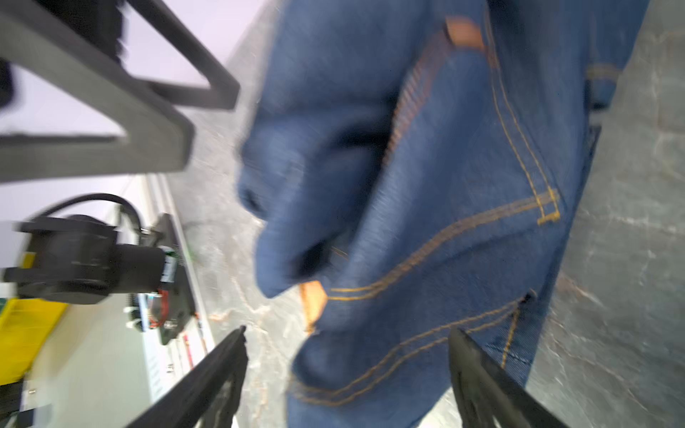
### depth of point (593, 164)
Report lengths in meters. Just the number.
0.157

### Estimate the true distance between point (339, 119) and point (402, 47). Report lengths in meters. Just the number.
0.033

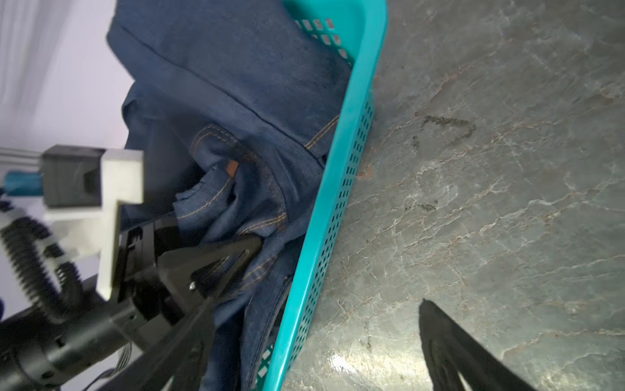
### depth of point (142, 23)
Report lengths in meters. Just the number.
0.173

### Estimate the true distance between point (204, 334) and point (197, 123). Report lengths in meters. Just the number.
0.177

